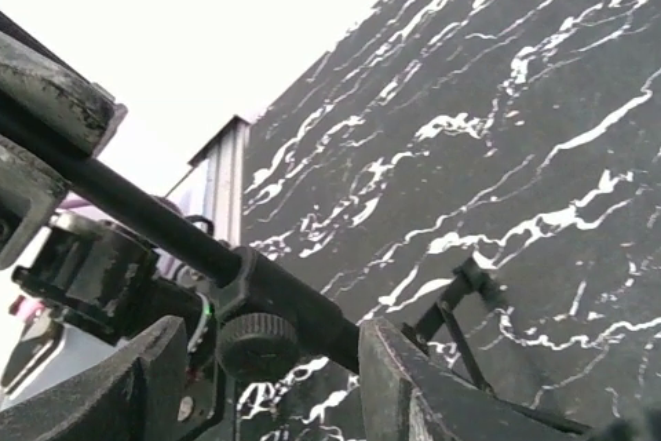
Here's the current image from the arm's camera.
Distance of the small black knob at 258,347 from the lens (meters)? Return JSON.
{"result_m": 0.157}
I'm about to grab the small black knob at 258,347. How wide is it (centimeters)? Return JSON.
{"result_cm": 2.2}
